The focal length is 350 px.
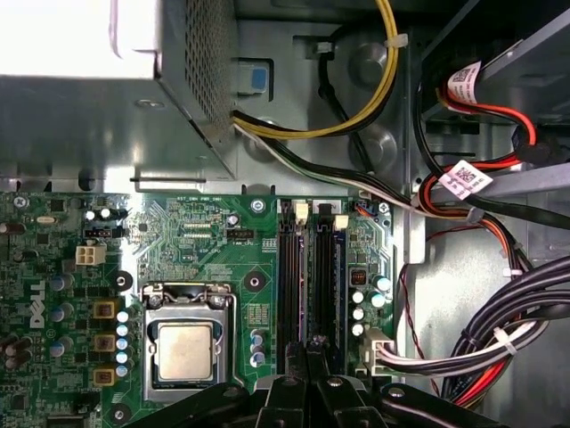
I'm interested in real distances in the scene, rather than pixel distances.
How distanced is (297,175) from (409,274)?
0.09 m

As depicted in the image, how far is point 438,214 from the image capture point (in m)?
0.19

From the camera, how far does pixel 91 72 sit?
60 mm

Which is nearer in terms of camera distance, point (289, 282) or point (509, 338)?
point (509, 338)

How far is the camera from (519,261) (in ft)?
0.55

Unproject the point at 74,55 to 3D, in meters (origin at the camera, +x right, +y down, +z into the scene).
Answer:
(-0.036, -0.028, 0.060)

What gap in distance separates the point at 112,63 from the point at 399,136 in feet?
0.61

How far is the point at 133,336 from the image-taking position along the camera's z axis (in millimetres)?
196

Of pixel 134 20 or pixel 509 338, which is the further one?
pixel 509 338

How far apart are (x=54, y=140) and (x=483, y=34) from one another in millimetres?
176

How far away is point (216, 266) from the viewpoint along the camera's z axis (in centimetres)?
20.1

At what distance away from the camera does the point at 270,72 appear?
0.22 meters

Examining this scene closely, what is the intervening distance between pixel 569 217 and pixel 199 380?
7.65 inches

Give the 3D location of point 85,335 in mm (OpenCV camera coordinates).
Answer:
(-111, 66, 197)

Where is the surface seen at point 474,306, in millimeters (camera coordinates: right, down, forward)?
(122, 56, 225)

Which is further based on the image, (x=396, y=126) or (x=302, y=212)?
(x=396, y=126)

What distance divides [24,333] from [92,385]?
0.05 metres

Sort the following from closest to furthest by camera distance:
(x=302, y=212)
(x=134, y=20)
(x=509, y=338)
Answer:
(x=134, y=20) < (x=509, y=338) < (x=302, y=212)

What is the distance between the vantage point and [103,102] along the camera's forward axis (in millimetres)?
73

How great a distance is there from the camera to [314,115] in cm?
21.5

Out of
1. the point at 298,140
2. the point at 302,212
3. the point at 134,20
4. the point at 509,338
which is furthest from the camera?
the point at 298,140

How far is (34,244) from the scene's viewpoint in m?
0.20

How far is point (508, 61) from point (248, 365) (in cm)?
19.1
